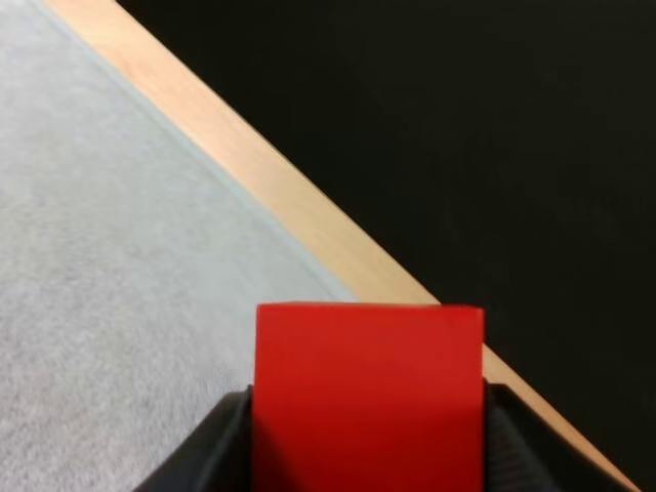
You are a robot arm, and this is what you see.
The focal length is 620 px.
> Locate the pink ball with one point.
No pink ball visible
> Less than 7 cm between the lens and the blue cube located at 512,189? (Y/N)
Not in this picture
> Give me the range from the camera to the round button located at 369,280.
Not visible
